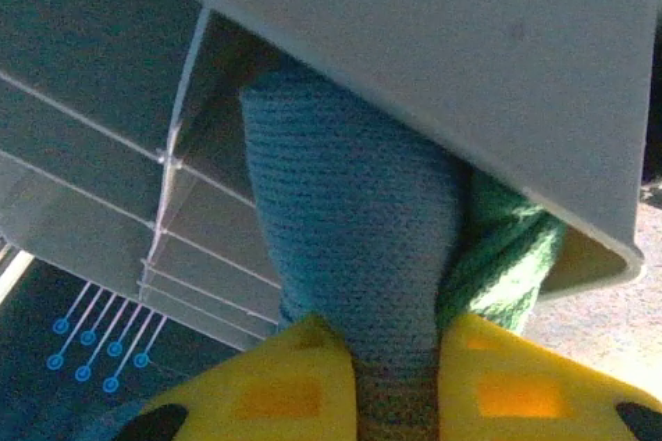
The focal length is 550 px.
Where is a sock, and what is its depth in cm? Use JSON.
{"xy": [359, 198], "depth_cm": 8.2}
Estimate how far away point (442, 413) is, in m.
0.07
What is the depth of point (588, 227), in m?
0.08
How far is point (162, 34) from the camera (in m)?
0.12
